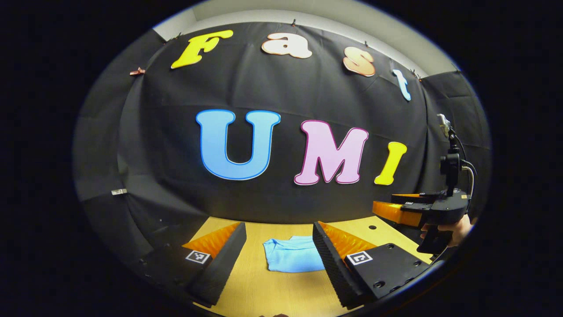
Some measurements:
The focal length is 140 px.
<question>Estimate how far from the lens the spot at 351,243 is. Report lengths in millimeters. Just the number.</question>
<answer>78</answer>
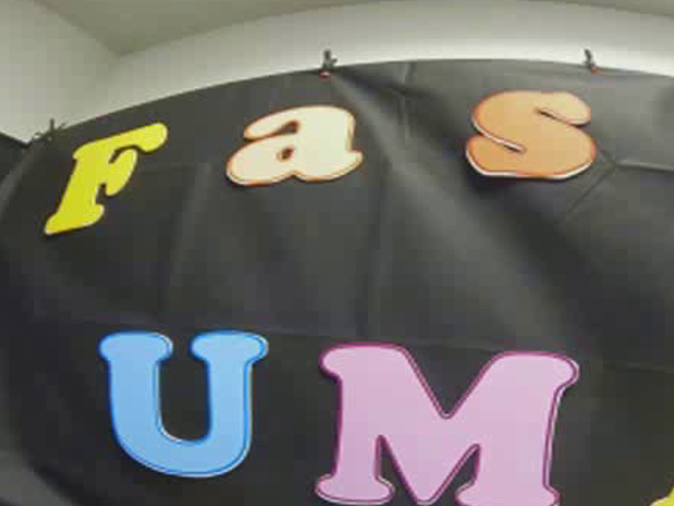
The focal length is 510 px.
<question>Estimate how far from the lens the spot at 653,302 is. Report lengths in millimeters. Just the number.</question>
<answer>601</answer>
